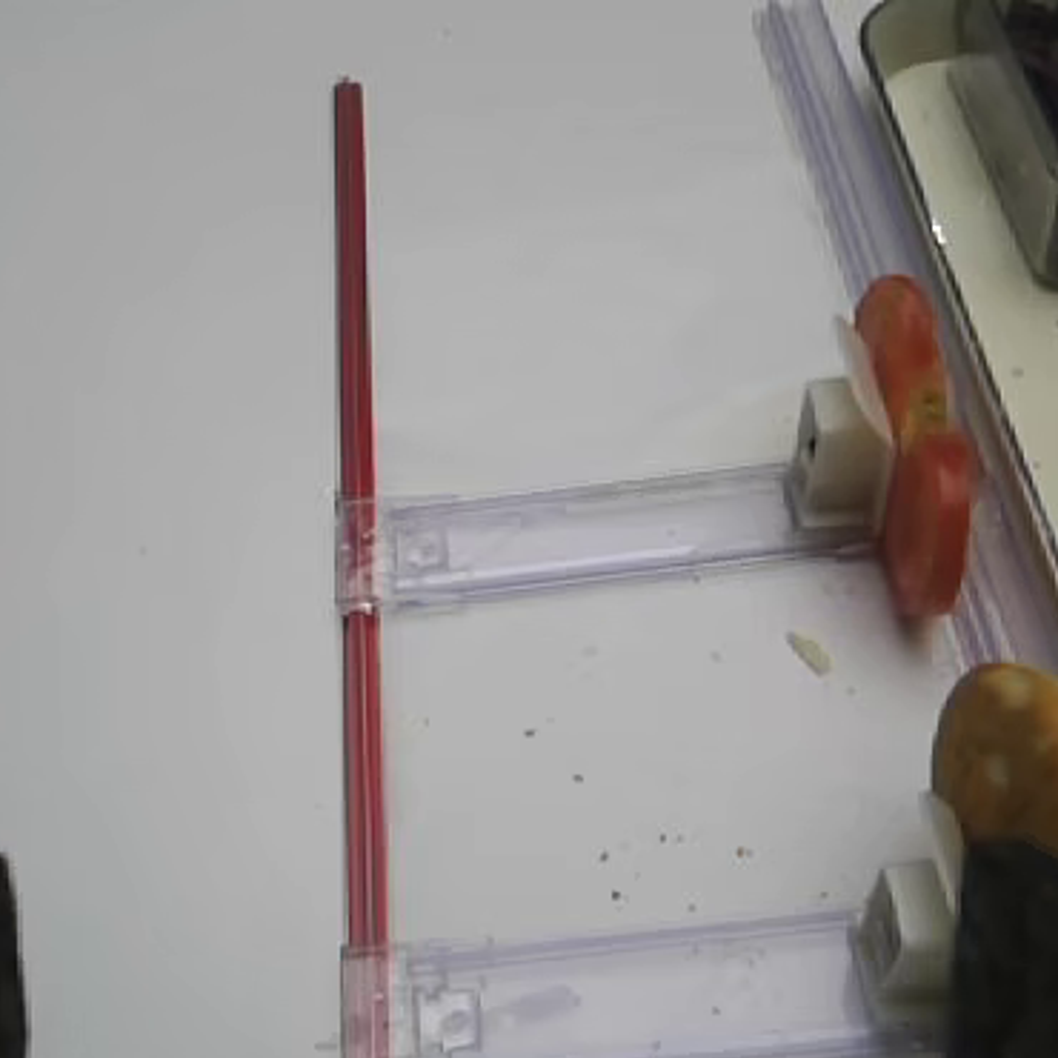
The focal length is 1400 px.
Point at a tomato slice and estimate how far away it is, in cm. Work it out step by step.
Location: (936, 473)
Edge pixels: (915, 617), (937, 432)
Apparent size = √((937 − 915)² + (617 − 432)²) = 186 px
Real size ≈ 4.6 cm
Depth = focal length × real size / apparent size = 1400 × 4.6 / 186 = 34.6 cm
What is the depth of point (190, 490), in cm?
43.1
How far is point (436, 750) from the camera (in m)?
0.37
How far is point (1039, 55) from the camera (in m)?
0.45
